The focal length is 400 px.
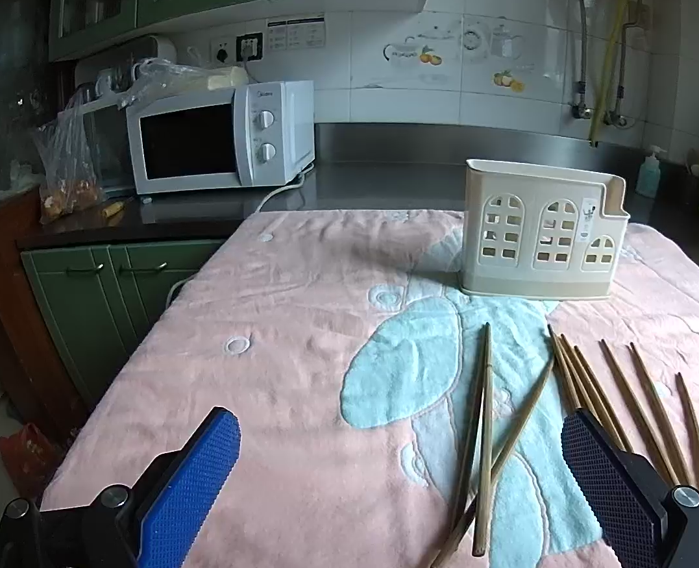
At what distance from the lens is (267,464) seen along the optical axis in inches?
9.96

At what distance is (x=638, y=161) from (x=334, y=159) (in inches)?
40.36

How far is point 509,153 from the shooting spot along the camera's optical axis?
44.22 inches

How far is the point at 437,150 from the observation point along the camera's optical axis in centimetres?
114.9

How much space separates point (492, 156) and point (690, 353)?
0.957 metres

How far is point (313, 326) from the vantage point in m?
0.397

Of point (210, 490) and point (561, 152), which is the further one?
point (561, 152)

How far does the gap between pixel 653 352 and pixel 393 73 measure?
41.14 inches

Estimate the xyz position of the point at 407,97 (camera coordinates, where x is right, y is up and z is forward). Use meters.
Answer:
(0.159, 0.563, 1.103)

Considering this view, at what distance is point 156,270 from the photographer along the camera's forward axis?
835 millimetres

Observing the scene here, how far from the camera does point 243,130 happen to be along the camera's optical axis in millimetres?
829

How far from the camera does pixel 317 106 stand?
3.746 feet

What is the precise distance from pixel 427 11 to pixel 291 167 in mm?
632

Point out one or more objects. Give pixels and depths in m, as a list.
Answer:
- crossed group (485, 444): 0.246 m

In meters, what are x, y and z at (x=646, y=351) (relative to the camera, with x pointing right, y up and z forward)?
(0.301, -0.068, 0.324)

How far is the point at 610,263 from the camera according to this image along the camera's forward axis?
397 mm

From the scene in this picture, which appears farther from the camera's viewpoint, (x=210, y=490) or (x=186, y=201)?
(x=186, y=201)

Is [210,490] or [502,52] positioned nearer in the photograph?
[210,490]
